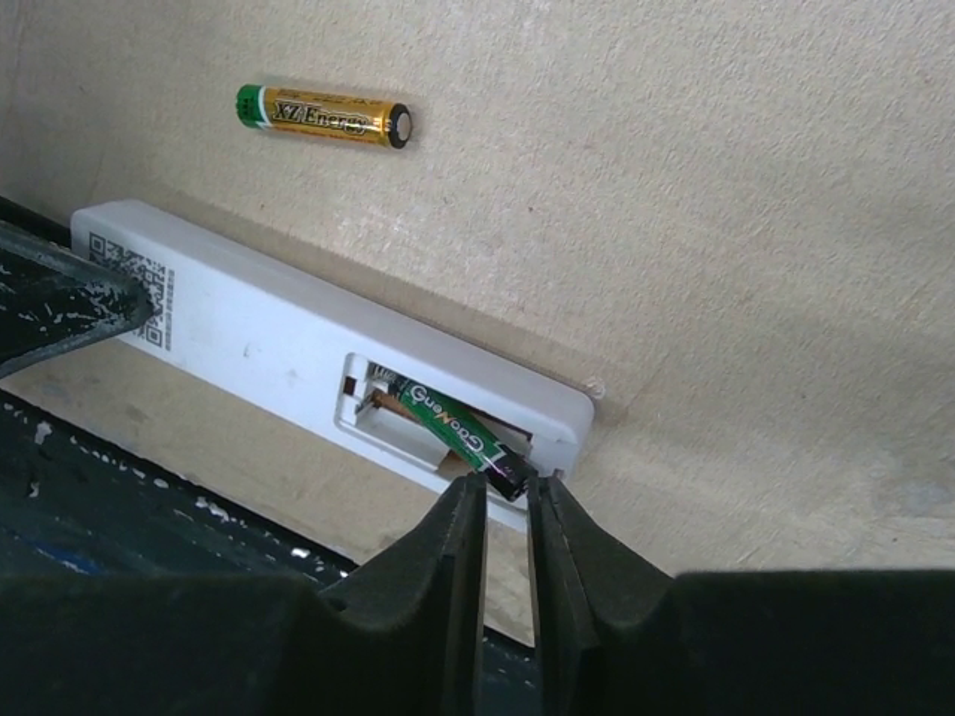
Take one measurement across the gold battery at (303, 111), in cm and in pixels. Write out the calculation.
Real span ≈ 4.4 cm
Edge pixels: (237, 102), (412, 128)
Apparent span = √((412 - 237)² + (128 - 102)²) = 177 px
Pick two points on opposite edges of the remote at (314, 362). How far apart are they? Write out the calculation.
Real span ≈ 3.8 cm
Edge pixels: (289, 421), (345, 291)
Apparent span = √((345 - 289)² + (421 - 291)²) = 142 px
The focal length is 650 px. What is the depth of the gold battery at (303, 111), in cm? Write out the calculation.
Depth = focal length × real span / apparent span = 650 × 4.4 / 177 = 16.2 cm
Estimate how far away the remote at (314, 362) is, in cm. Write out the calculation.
Depth = focal length × real span / apparent span = 650 × 3.8 / 142 = 17.4 cm
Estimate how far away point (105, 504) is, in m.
0.245
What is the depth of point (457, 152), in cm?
15.5
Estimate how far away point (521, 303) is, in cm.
16.5
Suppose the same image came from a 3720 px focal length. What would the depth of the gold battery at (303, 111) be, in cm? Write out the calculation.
Depth = focal length × real span / apparent span = 3720 × 4.4 / 177 = 92.5 cm
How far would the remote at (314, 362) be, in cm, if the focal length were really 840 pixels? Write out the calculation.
Depth = focal length × real span / apparent span = 840 × 3.8 / 142 = 22.5 cm
